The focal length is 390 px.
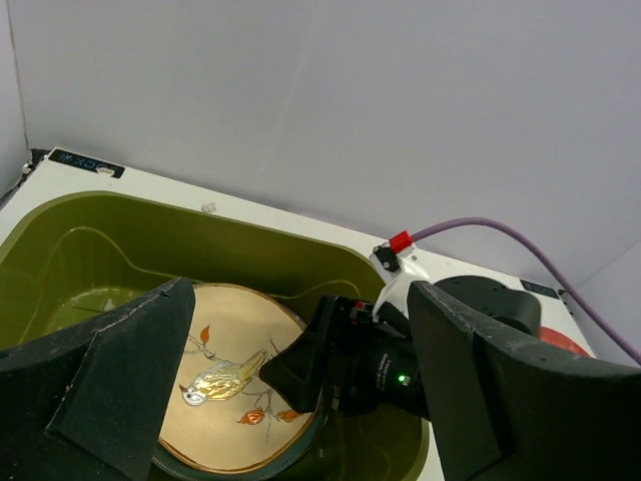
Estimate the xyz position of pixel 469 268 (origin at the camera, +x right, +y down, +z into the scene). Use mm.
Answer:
(345, 52, 866)

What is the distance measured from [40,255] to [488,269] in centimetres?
84.6

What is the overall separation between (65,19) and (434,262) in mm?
744

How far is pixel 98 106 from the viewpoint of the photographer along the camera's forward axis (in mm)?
603

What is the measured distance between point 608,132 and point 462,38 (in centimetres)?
32.9

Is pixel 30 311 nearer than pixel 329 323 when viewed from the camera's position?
No

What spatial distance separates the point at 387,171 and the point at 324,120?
0.505 ft

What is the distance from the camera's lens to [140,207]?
423 millimetres

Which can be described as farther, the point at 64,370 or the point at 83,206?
the point at 83,206

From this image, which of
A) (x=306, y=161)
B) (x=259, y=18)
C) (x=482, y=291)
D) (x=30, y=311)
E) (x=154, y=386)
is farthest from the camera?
(x=306, y=161)

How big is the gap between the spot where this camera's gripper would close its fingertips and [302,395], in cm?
20.7

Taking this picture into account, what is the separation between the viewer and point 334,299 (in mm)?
323

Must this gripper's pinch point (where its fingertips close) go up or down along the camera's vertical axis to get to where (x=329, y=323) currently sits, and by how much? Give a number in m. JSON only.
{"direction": "down", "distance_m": 0.047}

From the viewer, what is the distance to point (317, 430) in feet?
1.300

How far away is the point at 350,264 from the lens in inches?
19.24

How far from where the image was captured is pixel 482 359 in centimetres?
8.3

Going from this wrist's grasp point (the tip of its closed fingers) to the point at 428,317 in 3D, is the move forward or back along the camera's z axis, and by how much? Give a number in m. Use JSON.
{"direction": "back", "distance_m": 0.027}

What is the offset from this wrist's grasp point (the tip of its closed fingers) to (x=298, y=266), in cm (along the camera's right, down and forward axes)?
(-1.2, 1.1, 34.9)

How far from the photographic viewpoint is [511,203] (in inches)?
30.35

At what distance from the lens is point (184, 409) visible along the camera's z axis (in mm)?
359

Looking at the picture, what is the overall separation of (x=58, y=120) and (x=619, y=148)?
37.31 inches

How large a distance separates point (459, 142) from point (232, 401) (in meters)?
0.548

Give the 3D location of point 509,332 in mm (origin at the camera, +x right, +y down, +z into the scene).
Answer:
(46, 21, 92)

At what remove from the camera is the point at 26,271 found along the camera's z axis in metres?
0.353

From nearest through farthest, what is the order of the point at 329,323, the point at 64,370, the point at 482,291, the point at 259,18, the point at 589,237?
the point at 64,370 < the point at 482,291 < the point at 329,323 < the point at 259,18 < the point at 589,237

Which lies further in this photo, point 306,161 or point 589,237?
point 589,237

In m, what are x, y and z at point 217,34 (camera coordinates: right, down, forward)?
(-0.132, -0.290, 0.540)
